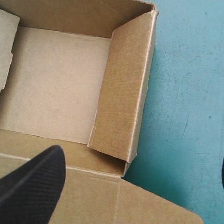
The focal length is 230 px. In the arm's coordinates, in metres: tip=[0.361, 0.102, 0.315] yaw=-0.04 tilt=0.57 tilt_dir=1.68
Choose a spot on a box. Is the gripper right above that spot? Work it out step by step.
Box: pixel (57, 84)
Spot straight below the gripper: (154, 153)
Offset right in the image ≈ -0.157 m
Offset up in the image ≈ 0.108 m
Image right, in the arm's axes = (cos(yaw), sin(yaw)) = (cos(-0.04), sin(-0.04)) = (0.999, -0.040)
Image up, in the arm's axes = (-sin(yaw), cos(yaw)) = (0.040, 0.999)
Move = offset right · image right + offset up · image up = -0.157 · (0.999, -0.040) + 0.108 · (0.040, 0.999) = (-0.153, 0.114) m
New position = tip + move = (0.361, 0.102) + (-0.153, 0.114) = (0.208, 0.216) m
Length of the move = √((-0.153)² + 0.114²) = 0.191 m
Lined up (within 0.02 m)? 0.191 ≥ 0.02, so no
